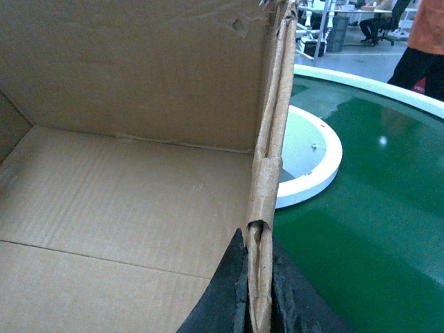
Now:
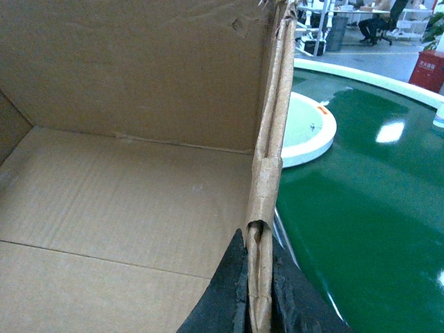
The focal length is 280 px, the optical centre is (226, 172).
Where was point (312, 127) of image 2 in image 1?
[313, 148]
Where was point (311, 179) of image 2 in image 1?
[312, 222]
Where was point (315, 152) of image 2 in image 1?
[317, 186]
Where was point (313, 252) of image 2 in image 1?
out of view
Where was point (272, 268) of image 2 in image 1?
on the gripper
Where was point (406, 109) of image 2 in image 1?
[420, 125]
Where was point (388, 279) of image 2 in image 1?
out of view
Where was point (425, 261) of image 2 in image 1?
out of view
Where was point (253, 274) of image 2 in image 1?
on the gripper
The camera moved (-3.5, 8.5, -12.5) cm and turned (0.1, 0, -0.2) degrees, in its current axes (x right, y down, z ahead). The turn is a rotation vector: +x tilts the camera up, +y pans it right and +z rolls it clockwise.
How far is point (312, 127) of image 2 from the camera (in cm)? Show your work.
In image 1: (313, 148)
Lens distortion: small
Corrected for the turn = (313, 148) rotated by (-0.1, 0, 0.2) degrees = (313, 149)
Disparity in y = 149 - 127 = 22 px
Pixels from centre = 149 - 172 = -23 px
Depth = (focal length * move down - pixels from centre * move ahead) / disparity = (280 * 8.5 - (-23) * (-12.5)) / 22 = (2380 - 287.5) / 22 = 2092.5 / 22 = 95.1 cm
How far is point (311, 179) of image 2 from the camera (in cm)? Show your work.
In image 1: (312, 222)
Lens distortion: small
Corrected for the turn = (312, 222) rotated by (-0.1, 0, 0.2) degrees = (312, 223)
Disparity in y = 223 - 179 = 44 px
Pixels from centre = 223 - 172 = 51 px
Depth = (focal length * move down - pixels from centre * move ahead) / disparity = (280 * 8.5 - 51 * (-12.5)) / 44 = (2380 - (-637.5)) / 44 = 3017.5 / 44 = 68.6 cm
